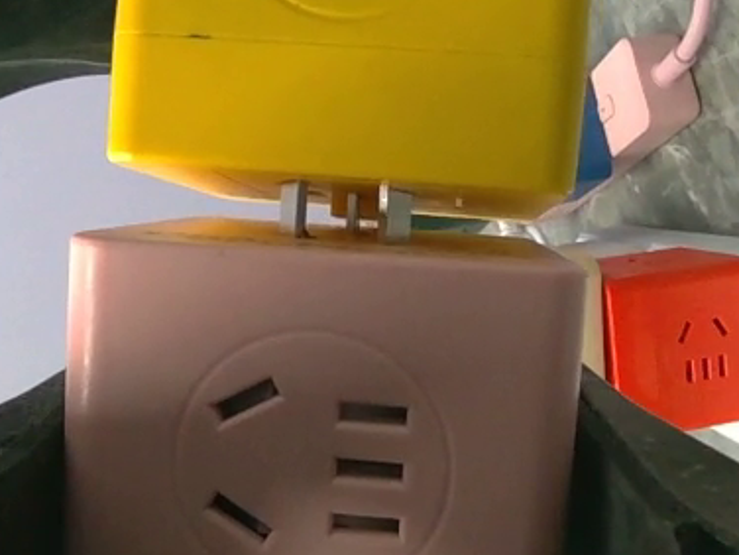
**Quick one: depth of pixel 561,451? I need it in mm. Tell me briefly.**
The camera is 98 mm from pixel 561,451.

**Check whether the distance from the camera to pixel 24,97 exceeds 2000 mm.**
No

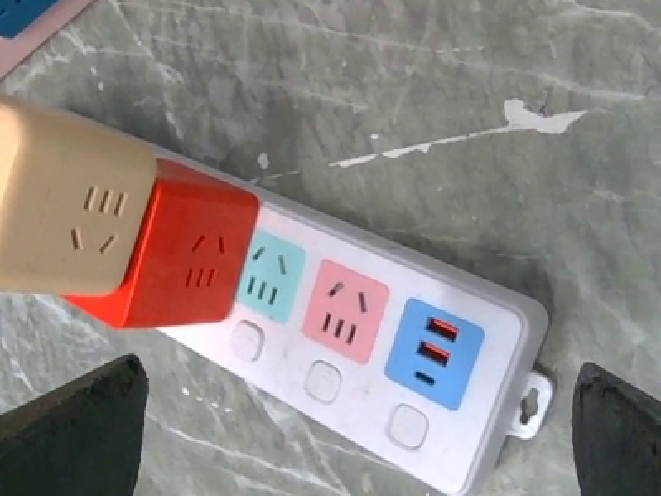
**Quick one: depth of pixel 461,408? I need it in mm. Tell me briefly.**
The camera is 261 mm from pixel 461,408.

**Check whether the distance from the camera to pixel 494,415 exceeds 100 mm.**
Yes

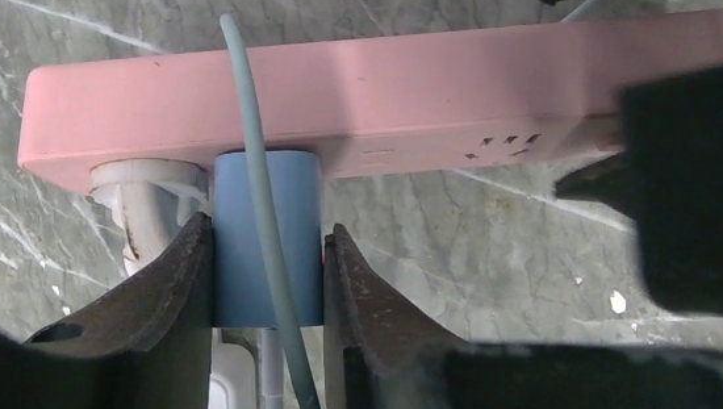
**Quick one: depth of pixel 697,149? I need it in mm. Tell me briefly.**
The camera is 51 mm from pixel 697,149.

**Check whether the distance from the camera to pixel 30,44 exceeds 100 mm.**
Yes

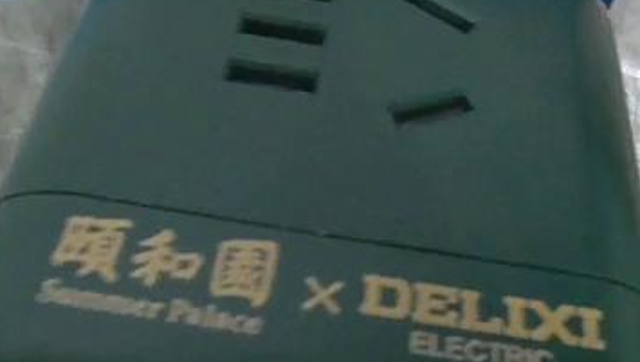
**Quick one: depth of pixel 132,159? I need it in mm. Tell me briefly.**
The camera is 64 mm from pixel 132,159.

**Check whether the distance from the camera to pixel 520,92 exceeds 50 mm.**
Yes

